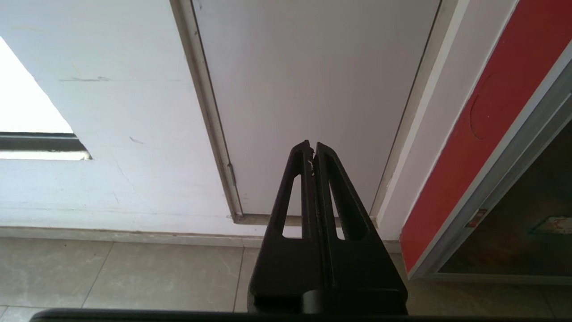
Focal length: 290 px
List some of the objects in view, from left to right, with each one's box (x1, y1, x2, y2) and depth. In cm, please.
window: [0, 37, 91, 160], 95.4 cm
white door panel: [194, 0, 438, 213], 71.4 cm

